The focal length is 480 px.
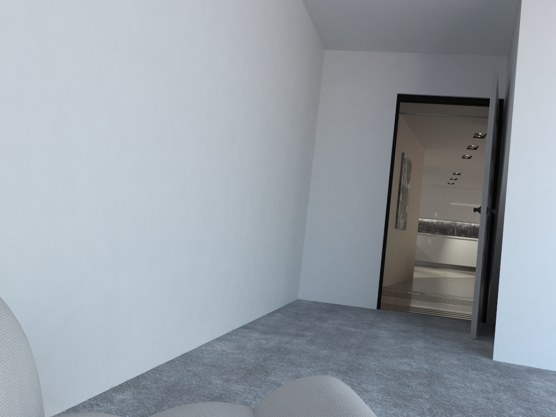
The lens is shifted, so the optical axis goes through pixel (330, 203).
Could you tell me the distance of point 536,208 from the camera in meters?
2.91

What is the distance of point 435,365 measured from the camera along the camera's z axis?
8.67 feet

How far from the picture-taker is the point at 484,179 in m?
3.60

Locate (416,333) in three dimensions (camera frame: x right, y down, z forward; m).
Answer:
(0.64, 0.96, 3.53)

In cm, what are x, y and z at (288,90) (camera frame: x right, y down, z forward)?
(-32, -87, 370)

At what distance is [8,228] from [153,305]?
0.85 m

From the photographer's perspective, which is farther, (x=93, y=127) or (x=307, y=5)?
(x=307, y=5)

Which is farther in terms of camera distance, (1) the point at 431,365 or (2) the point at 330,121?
(2) the point at 330,121

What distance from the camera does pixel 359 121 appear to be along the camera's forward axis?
4.69m

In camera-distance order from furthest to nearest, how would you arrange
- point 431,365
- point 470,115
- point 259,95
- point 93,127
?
point 470,115, point 259,95, point 431,365, point 93,127

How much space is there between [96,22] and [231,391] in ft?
4.64

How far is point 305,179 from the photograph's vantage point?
14.8 ft

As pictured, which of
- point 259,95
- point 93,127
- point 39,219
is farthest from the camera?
point 259,95

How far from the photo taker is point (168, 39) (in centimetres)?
195

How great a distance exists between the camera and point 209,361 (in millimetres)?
2253

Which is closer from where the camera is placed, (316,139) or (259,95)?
(259,95)

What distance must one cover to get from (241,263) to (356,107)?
231cm

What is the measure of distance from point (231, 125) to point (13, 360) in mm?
2098

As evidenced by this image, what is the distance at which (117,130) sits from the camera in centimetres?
168

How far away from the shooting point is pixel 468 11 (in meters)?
3.73

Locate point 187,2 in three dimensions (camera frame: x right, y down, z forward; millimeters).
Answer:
(-620, -873, 2076)

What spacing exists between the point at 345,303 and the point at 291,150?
63.2 inches

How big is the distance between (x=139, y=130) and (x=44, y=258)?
612 mm
